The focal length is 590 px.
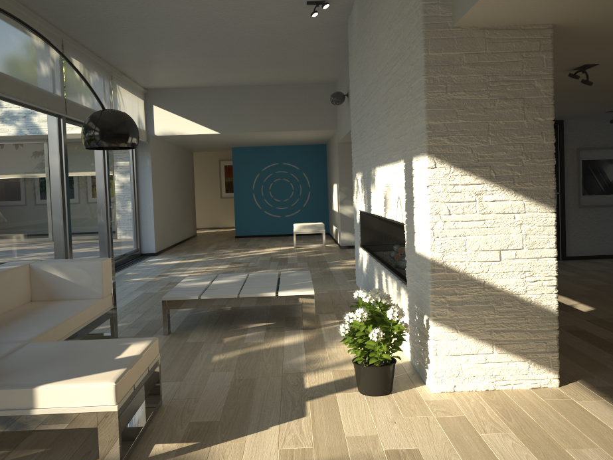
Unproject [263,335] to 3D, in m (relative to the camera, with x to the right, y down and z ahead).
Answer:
(-0.33, 0.82, 4.62)

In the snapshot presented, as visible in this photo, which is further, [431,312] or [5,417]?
[431,312]

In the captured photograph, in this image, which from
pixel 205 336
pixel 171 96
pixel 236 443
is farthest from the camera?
pixel 171 96

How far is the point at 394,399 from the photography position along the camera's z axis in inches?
124

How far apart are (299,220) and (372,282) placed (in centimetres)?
883

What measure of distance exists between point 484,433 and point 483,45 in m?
1.94

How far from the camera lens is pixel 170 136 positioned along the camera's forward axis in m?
10.9

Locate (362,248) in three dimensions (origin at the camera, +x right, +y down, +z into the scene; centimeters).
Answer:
(59, 20, 629)

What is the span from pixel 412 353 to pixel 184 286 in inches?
90.0

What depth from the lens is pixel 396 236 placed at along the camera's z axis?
252 inches

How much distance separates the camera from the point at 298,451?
2563mm

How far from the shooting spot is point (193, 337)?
464cm

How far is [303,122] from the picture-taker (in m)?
10.7

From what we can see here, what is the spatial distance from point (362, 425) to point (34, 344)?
68.4 inches

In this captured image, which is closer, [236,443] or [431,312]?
[236,443]

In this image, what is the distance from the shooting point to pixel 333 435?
8.93 feet

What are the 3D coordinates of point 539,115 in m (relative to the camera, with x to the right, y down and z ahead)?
(1.24, -0.61, 3.13)

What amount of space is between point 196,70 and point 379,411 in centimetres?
740

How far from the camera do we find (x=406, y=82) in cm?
355

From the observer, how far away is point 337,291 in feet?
21.2

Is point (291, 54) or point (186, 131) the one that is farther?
point (186, 131)

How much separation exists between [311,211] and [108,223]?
6.35 metres

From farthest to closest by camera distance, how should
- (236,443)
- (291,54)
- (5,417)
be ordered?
(291,54), (236,443), (5,417)
